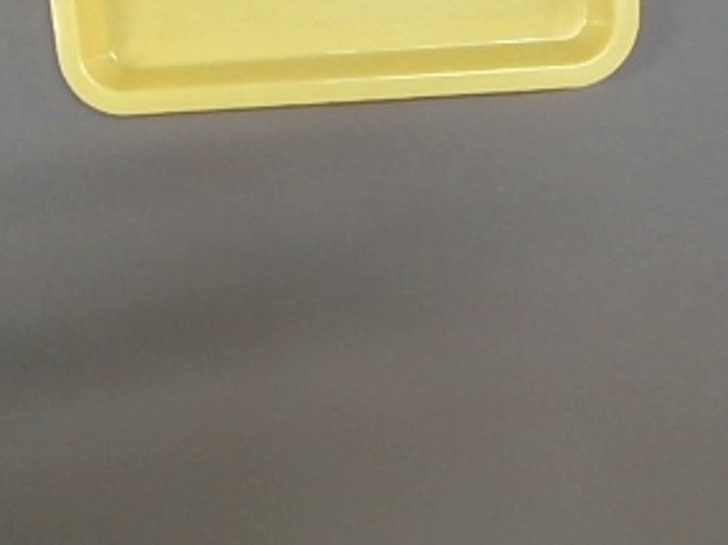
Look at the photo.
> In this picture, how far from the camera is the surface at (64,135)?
About 60.0 cm.
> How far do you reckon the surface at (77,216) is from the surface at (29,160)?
About 4.6 cm.
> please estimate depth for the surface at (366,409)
About 65.1 cm.
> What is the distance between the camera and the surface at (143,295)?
About 63.1 cm.
